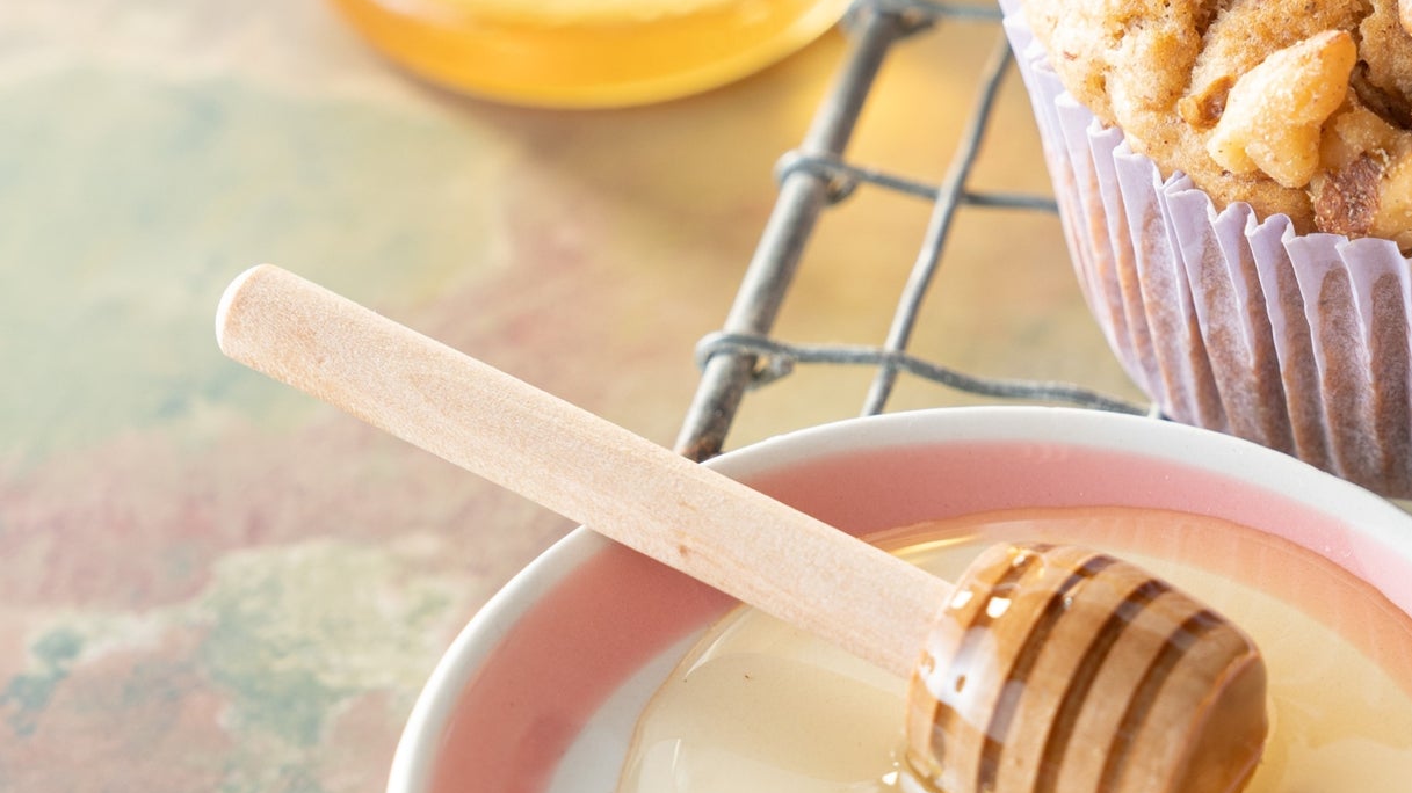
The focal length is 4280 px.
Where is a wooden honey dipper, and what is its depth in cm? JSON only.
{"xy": [982, 649], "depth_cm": 33.7}
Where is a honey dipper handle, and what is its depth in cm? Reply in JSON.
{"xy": [583, 466], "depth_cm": 35.3}
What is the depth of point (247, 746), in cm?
42.4
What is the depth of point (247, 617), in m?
0.44
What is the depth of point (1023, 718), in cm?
33.4
